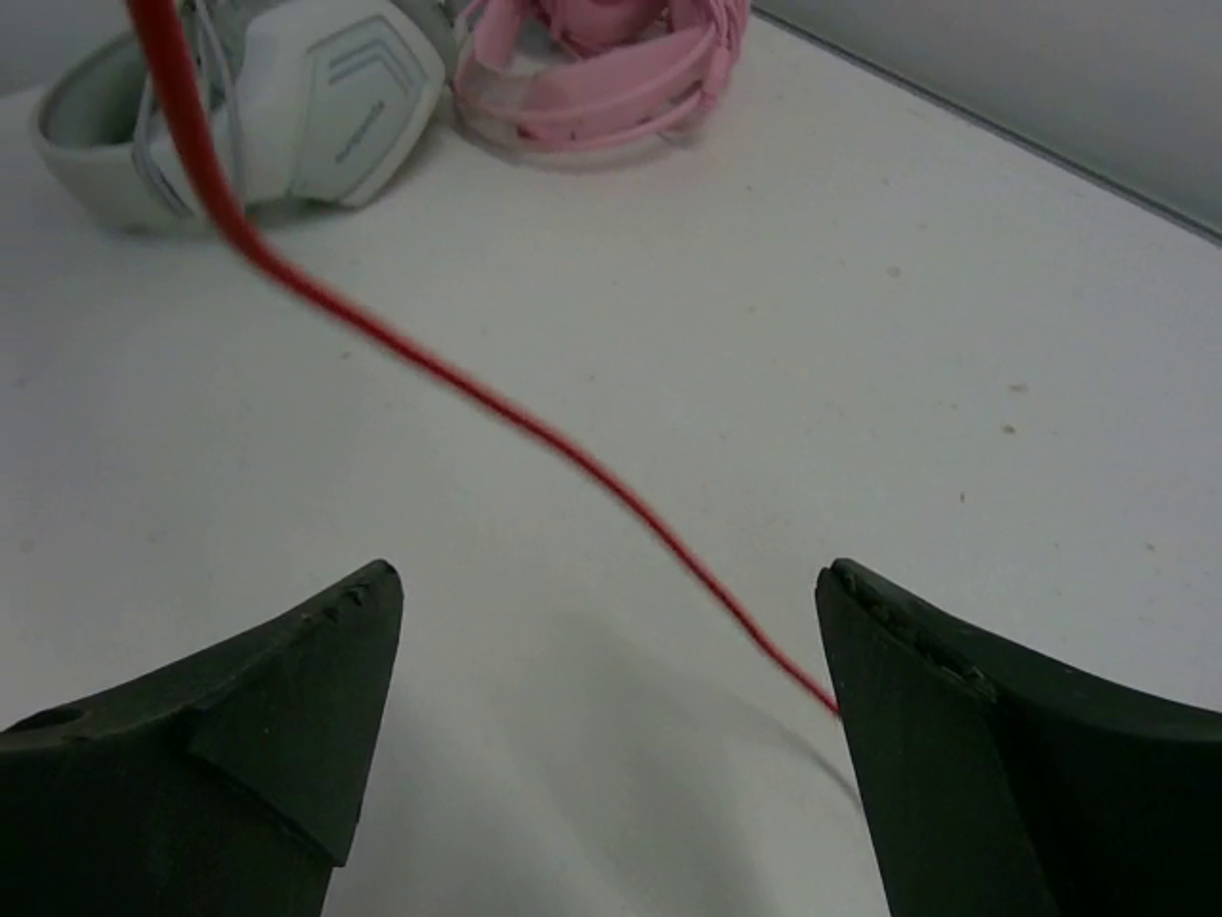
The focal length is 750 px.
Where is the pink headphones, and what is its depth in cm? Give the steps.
Pixel: (621, 94)
Opposite edges: (457, 75), (726, 75)
Size in pixels = 726 − 457 = 269 px
Real size ≈ 15.0 cm
Distance = focal length × real size / size in pixels = 750 × 15.0 / 269 = 41.8 cm
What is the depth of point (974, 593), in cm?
27.7
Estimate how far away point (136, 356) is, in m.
0.338
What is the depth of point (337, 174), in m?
0.374
